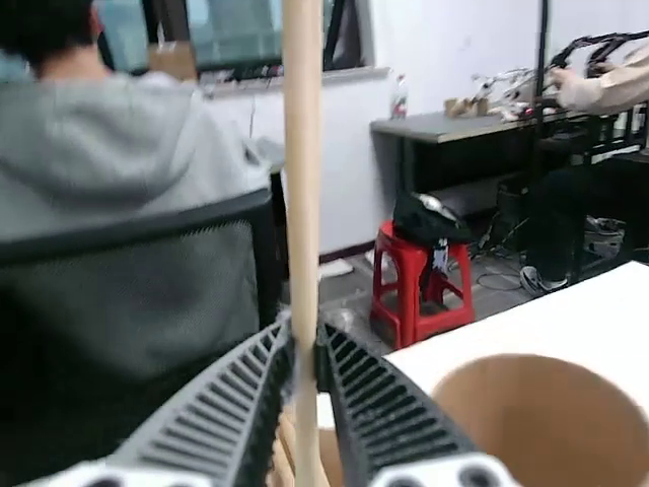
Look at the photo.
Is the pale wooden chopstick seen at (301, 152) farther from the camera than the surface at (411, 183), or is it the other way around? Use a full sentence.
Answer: As for the pale wooden chopstick seen at (301, 152) and the surface at (411, 183), the farther away is the surface at (411, 183).
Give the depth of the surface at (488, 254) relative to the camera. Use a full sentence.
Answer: The range from the camera to the surface at (488, 254) is 225.2 cm.
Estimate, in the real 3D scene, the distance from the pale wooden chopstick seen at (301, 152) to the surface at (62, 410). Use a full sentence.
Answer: From the pale wooden chopstick seen at (301, 152) to the surface at (62, 410) it is 67.2 cm.
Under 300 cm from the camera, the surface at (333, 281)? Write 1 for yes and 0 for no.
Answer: 1
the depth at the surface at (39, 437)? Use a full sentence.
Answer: Relative to the camera, the surface at (39, 437) sits at a depth of 62.1 cm.
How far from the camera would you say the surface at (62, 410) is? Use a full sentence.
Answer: From the lens, the surface at (62, 410) is about 62.3 cm away.
